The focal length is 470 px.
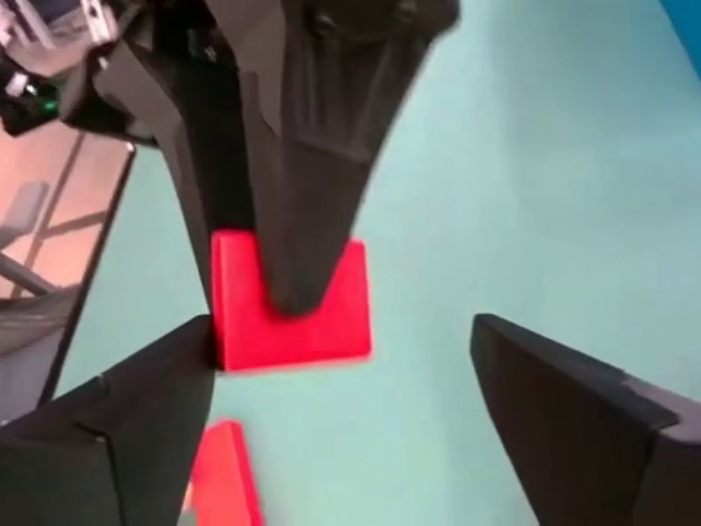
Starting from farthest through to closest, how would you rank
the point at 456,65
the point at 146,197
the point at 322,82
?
the point at 146,197 > the point at 456,65 > the point at 322,82

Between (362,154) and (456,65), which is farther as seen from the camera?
(456,65)

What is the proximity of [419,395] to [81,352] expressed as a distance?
26.6 centimetres

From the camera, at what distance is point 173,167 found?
0.120 m

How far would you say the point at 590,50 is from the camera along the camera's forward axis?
0.293 meters

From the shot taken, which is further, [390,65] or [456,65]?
[456,65]

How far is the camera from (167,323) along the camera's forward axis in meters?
0.325

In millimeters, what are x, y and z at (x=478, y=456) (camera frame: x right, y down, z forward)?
(55, 85, 213)

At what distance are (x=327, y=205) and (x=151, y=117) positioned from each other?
0.197 ft

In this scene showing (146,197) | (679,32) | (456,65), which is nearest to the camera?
(679,32)

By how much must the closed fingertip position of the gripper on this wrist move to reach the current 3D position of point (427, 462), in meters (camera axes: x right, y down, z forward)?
(0.033, 0.073, 0.110)

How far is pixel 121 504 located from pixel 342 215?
2.65 inches

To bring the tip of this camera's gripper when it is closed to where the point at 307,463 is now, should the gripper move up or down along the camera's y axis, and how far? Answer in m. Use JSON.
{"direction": "down", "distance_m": 0.085}

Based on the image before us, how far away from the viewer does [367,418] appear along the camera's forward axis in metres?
0.240

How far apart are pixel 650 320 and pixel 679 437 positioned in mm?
176

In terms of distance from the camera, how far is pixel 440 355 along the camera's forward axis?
241mm

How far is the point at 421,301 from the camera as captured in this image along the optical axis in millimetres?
258

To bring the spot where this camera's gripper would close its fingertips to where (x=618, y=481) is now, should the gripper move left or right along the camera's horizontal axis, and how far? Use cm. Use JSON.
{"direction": "right", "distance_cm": 3.6}

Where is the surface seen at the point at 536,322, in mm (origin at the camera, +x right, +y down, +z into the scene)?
(87, 28, 231)

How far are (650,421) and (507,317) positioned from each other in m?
0.176

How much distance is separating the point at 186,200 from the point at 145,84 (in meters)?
0.033

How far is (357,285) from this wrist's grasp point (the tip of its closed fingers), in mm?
13

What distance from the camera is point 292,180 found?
3.73 inches

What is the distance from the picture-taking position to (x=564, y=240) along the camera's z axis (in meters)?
0.244

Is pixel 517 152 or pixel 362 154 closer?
pixel 362 154

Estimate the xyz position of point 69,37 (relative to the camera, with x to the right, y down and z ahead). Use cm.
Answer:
(-144.0, -115.7, 228.3)

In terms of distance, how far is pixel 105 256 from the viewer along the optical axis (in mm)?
392
